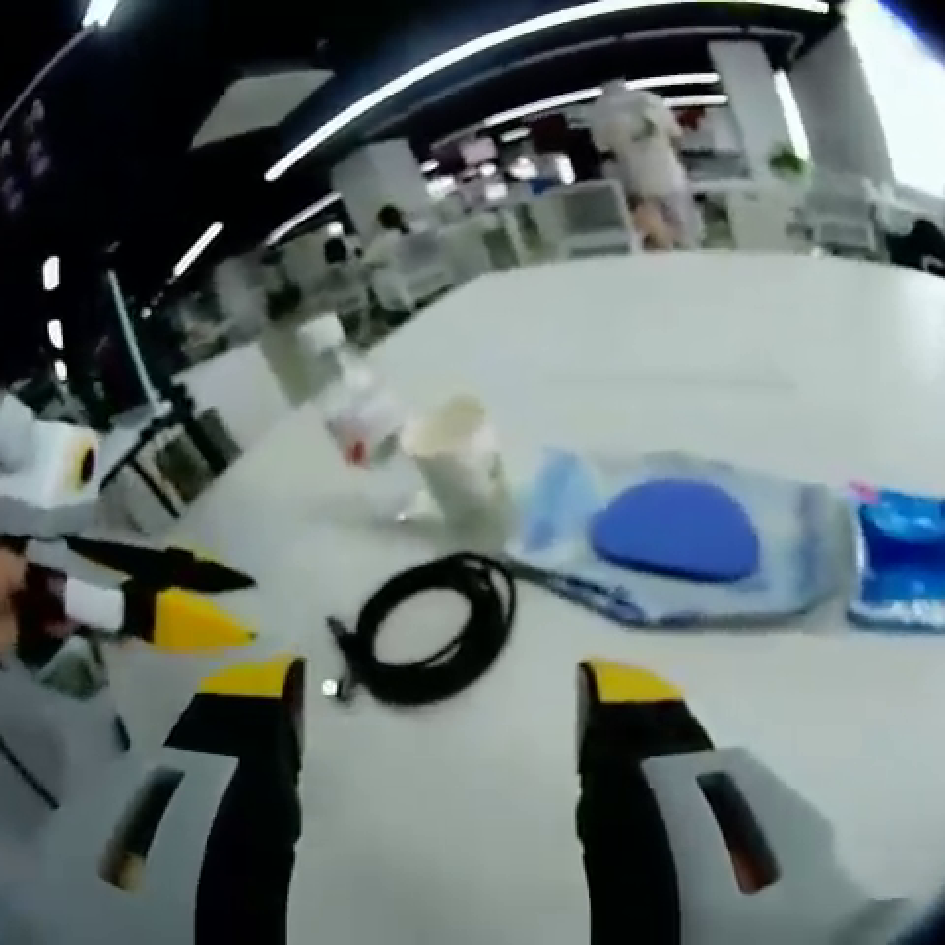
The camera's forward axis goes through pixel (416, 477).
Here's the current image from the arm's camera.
What are the coordinates, in cm, of the cup in a camera-centered frame with axes x right, y down, z forward? (1.1, -0.6, 27.4)
What are the camera-frame x, y, z coordinates of the blue disc, in cm? The axes are x right, y down, z forward. (14.5, 2.8, 22.6)
